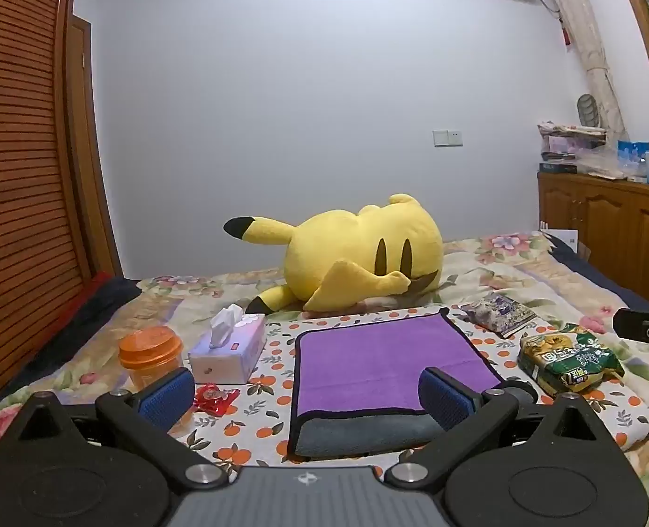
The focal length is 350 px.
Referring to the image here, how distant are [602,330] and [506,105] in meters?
1.642

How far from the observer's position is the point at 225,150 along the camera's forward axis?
1.737 metres

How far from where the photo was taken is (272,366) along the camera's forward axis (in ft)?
1.798

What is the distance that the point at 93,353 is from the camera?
23.17 inches

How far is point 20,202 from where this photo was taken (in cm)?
58.9

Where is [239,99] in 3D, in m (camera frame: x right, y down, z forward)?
(-0.437, -0.877, 1.670)

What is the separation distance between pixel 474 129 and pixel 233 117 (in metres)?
1.313

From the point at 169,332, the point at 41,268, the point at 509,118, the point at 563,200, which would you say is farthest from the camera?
the point at 509,118

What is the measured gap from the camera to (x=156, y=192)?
1778 mm

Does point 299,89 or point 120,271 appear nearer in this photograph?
point 299,89

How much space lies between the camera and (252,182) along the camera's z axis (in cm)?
178.6

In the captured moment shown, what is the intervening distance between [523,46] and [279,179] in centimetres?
174.3

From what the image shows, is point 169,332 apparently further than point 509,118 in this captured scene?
No

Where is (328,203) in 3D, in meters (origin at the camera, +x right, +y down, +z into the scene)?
(0.023, -0.319, 1.825)

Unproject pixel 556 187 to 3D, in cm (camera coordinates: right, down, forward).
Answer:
(129.1, -44.8, 160.0)

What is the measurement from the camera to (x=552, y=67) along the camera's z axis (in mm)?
1598

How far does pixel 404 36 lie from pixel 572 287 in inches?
62.19

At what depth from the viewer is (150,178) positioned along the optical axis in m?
1.755

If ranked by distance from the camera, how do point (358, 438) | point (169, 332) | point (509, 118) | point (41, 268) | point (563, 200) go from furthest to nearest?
point (509, 118)
point (563, 200)
point (41, 268)
point (169, 332)
point (358, 438)

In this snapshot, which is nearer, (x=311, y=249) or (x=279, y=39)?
(x=311, y=249)

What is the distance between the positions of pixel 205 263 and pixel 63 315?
1200mm

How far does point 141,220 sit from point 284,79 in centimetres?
112.2

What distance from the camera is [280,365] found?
55.0cm
